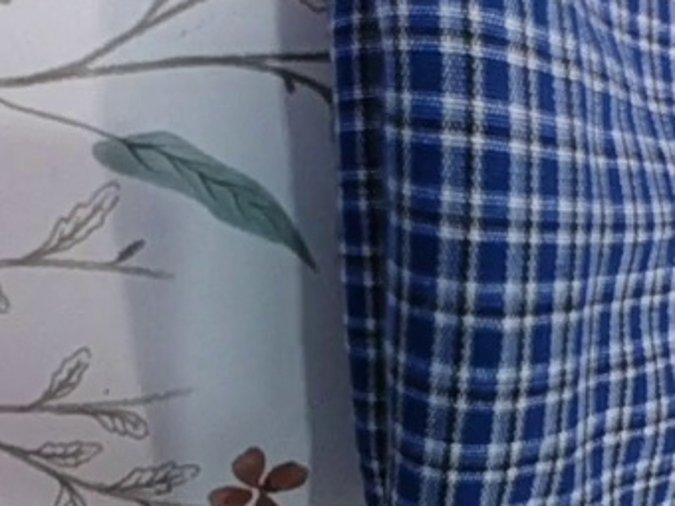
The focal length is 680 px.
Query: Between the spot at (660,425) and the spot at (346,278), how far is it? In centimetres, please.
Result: 5.8 cm
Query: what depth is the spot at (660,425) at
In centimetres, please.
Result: 10.1 cm
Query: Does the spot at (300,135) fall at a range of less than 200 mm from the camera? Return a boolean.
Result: True
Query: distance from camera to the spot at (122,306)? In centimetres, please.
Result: 9.0 cm
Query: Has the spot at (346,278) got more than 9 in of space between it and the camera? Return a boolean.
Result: False
